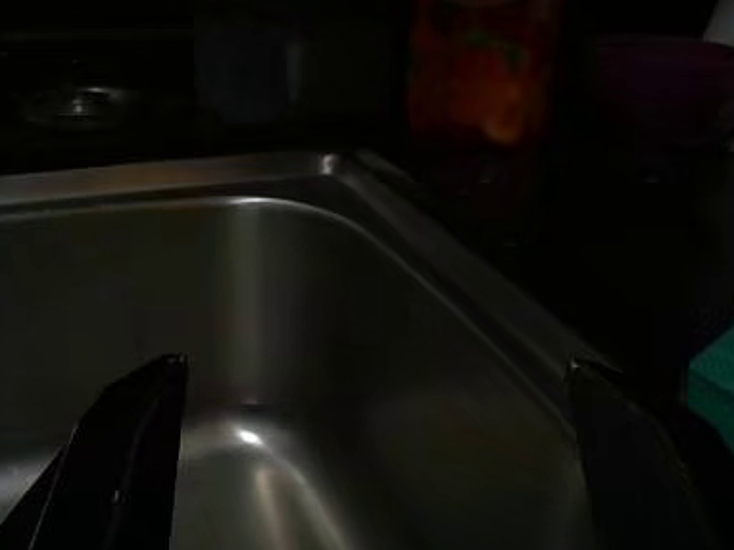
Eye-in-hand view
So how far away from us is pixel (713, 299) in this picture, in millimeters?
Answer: 330 millimeters
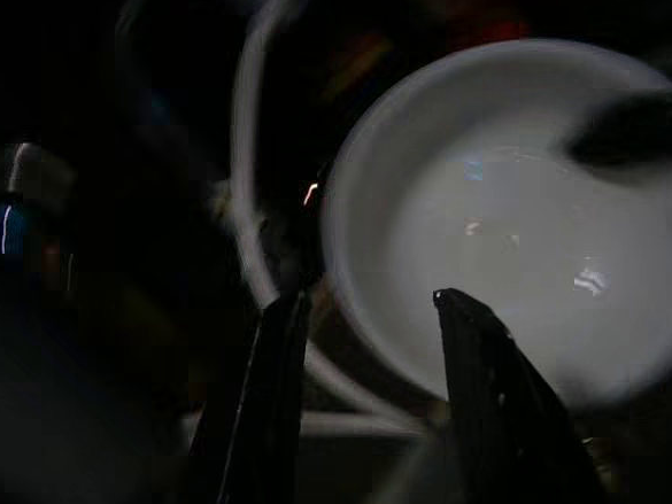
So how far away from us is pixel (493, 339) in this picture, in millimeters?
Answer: 83 millimeters
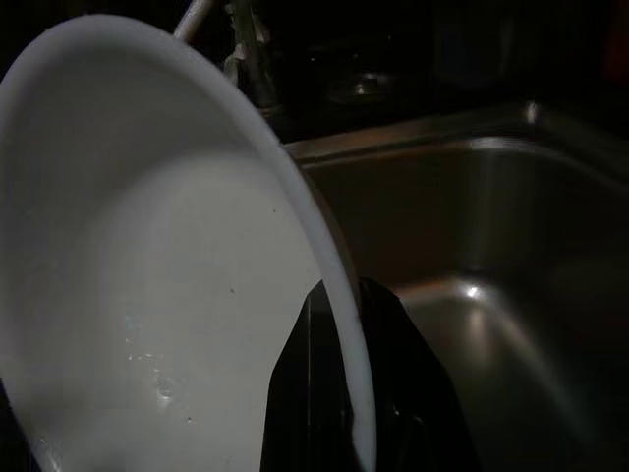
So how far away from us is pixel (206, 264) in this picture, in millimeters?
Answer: 128 millimeters
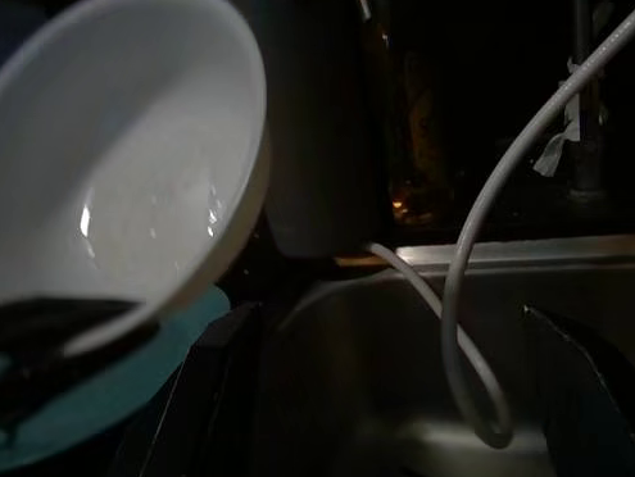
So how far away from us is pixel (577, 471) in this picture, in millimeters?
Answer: 78 millimeters
